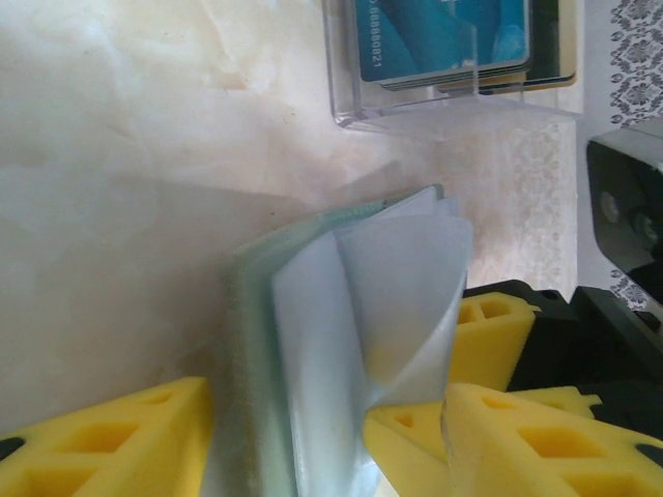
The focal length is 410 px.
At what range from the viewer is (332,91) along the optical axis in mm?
146

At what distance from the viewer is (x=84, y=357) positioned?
8.4 centimetres

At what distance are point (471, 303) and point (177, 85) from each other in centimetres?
12.4

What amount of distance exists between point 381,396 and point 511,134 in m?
0.27

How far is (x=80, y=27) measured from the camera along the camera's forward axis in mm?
83

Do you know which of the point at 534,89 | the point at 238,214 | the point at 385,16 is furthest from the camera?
the point at 534,89

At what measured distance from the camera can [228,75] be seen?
0.11 meters

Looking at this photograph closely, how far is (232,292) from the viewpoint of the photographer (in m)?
0.11

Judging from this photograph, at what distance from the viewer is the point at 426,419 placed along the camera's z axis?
117 millimetres

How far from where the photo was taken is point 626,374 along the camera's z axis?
0.12 meters

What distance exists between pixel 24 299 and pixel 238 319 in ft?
0.17

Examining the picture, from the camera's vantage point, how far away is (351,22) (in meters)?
0.14

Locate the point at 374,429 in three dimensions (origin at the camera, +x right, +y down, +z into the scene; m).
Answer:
(0.015, 0.053, 0.122)

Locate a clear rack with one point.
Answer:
(456, 104)

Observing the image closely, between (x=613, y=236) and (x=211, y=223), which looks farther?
(x=613, y=236)

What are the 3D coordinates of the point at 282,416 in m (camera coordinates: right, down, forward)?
(-0.011, 0.044, 0.109)

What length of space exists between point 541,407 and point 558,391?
0.04 meters

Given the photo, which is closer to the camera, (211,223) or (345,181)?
(211,223)
